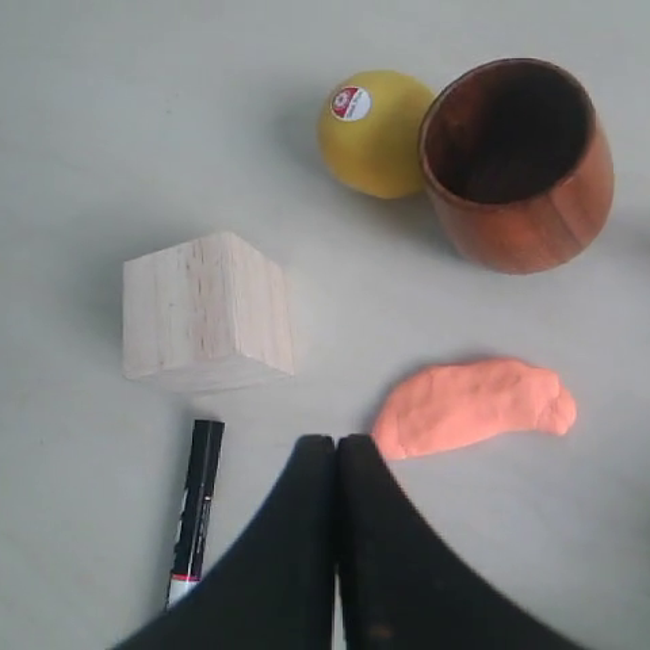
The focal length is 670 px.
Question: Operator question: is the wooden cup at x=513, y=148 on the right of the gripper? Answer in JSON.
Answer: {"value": true}

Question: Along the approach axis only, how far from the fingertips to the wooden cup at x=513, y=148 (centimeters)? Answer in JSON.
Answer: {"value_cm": 20}

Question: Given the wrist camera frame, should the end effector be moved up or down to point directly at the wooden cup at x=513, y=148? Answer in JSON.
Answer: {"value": "up"}

